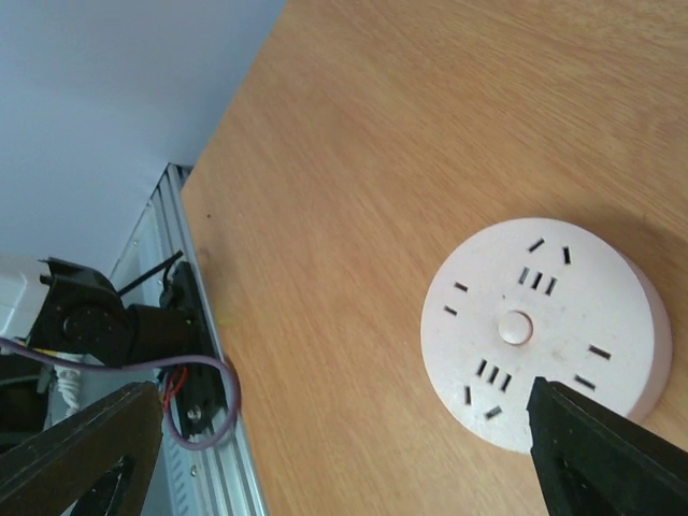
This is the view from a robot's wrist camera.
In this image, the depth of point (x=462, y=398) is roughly 192 mm.
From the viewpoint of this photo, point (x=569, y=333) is 166 mm away.
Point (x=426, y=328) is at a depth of 214 mm.
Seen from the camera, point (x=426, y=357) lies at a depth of 211 mm.
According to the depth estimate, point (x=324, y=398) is 298 mm from the camera.
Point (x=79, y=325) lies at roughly 351 mm from the camera.
